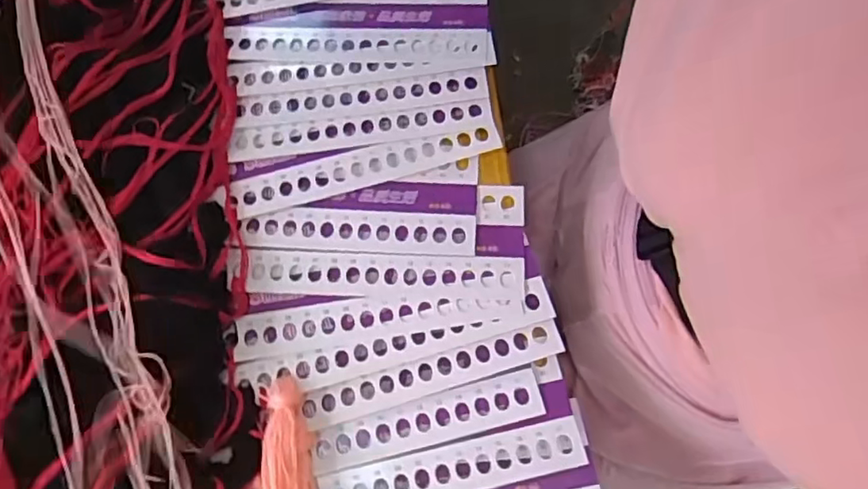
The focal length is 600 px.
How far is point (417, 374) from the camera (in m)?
0.40
